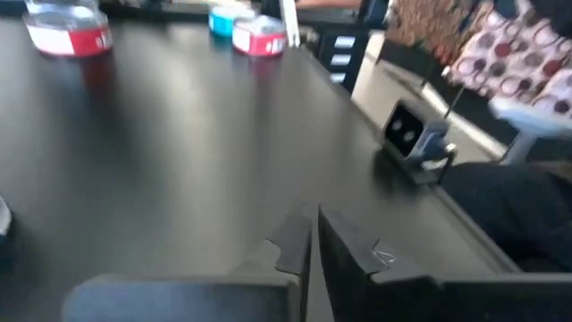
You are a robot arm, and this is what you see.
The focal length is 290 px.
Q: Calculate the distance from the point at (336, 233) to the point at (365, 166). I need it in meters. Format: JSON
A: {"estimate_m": 0.210}
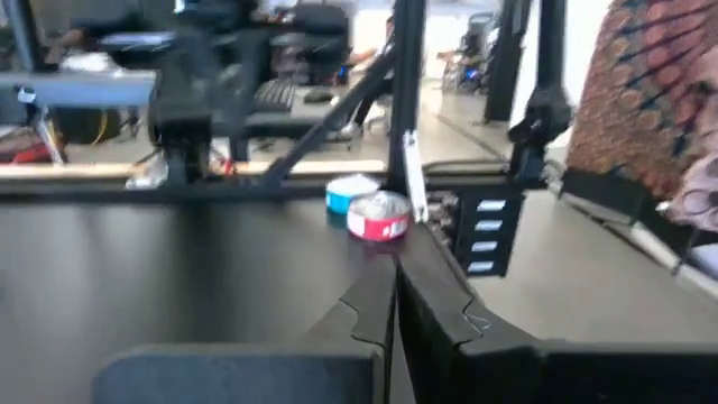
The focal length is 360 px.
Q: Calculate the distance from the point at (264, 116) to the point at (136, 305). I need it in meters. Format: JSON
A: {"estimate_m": 0.639}
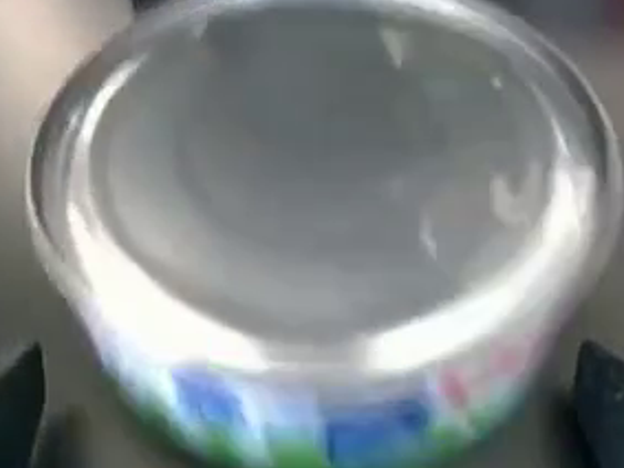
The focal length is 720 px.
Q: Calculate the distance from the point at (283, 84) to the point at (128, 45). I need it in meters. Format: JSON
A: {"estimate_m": 0.029}
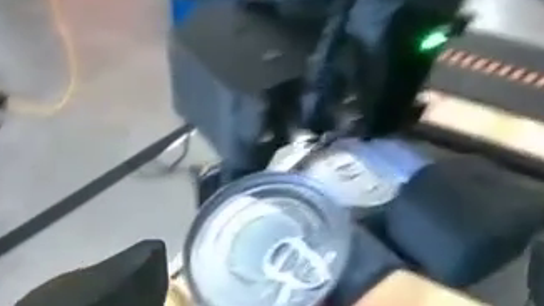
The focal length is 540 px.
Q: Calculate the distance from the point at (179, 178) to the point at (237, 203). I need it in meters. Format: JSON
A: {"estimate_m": 1.577}
